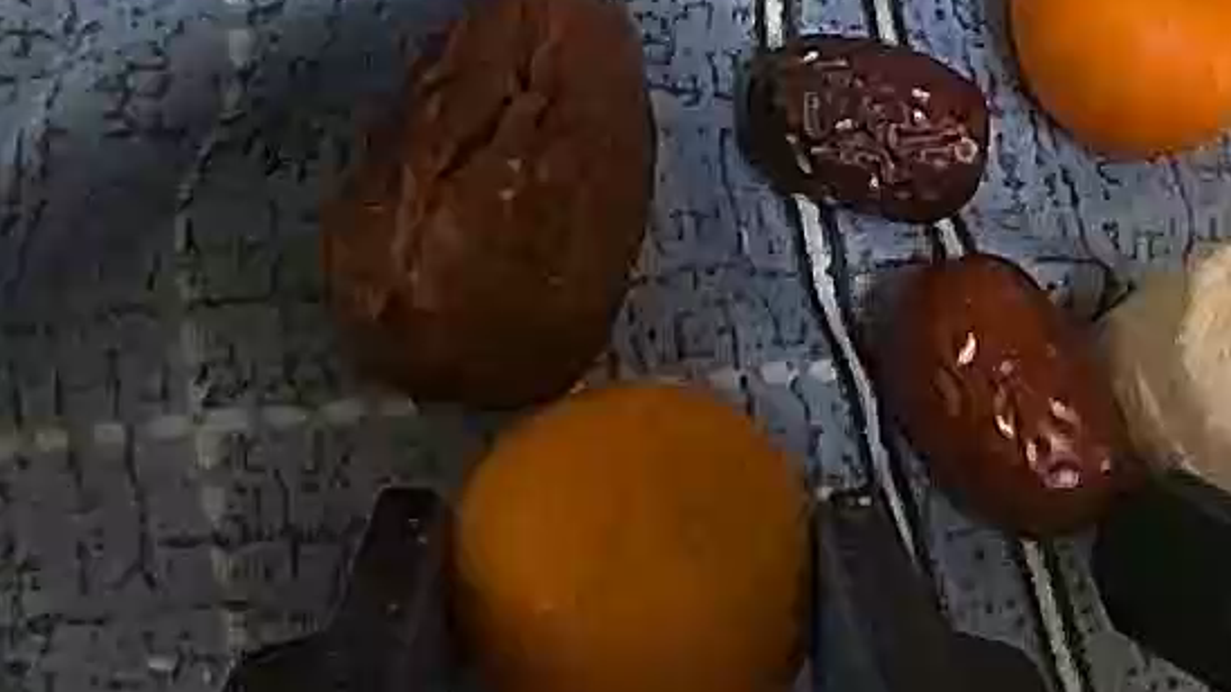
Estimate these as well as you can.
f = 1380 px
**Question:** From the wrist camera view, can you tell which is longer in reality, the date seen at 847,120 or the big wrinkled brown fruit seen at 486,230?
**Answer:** the big wrinkled brown fruit

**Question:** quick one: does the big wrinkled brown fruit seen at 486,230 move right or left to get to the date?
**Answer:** right

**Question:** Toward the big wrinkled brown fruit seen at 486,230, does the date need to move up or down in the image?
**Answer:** down

